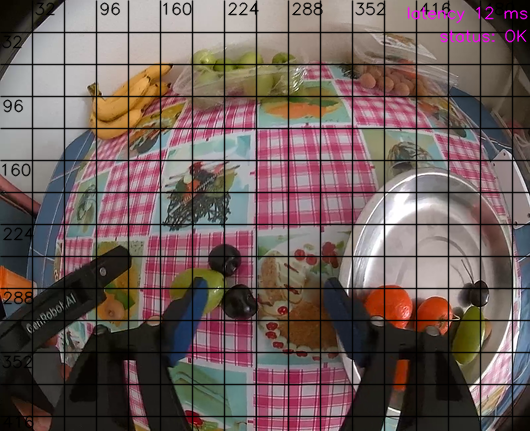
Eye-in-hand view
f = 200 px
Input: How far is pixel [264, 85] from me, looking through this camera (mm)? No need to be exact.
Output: 210 millimeters.
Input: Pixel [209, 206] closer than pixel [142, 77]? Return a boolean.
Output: True
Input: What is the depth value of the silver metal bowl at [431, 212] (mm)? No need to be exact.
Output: 153 millimeters.
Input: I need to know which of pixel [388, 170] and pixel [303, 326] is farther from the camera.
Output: Pixel [388, 170].
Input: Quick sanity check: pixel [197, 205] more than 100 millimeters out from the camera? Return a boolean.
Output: True
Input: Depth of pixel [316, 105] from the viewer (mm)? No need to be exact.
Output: 221 millimeters.
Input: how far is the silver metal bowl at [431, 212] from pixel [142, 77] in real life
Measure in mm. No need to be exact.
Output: 487 millimeters.
